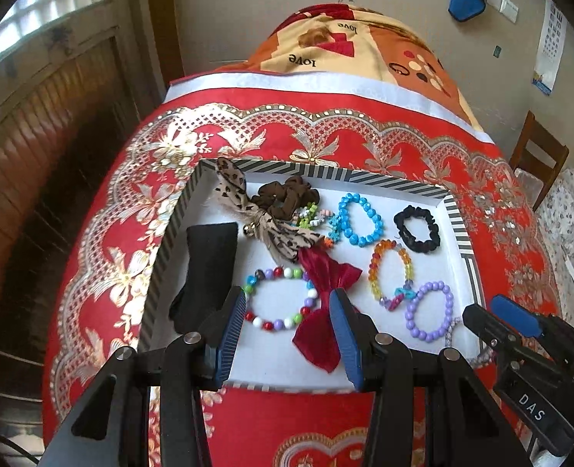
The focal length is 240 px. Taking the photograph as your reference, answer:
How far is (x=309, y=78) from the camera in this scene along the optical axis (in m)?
0.352

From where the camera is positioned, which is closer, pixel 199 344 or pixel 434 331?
pixel 199 344

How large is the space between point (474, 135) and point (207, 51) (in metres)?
0.756

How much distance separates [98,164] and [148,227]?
0.317 meters

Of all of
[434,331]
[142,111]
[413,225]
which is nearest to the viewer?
[434,331]

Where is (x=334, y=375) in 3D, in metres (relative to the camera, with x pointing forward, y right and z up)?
(0.178, 0.042, -0.124)

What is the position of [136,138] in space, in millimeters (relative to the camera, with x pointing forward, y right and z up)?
(327, -259, 166)

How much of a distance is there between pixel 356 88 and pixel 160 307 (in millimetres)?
425

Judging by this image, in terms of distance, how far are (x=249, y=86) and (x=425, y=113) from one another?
323 millimetres

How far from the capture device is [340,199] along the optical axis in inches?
11.15

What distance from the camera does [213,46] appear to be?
52.6 cm

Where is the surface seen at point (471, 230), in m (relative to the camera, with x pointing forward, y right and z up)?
(0.279, 0.277, 0.006)

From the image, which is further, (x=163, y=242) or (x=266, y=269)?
(x=266, y=269)

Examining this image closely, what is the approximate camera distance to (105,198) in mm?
271

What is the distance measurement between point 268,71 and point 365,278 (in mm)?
373

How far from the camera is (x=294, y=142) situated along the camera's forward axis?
0.325 metres

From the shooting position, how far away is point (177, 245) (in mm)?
221

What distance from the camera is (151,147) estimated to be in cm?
32.4

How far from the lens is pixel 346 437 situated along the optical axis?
0.484ft

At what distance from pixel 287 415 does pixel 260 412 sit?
2.3 centimetres

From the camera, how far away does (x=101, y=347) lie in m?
0.170

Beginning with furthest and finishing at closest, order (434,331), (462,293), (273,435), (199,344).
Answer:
(462,293) → (434,331) → (273,435) → (199,344)
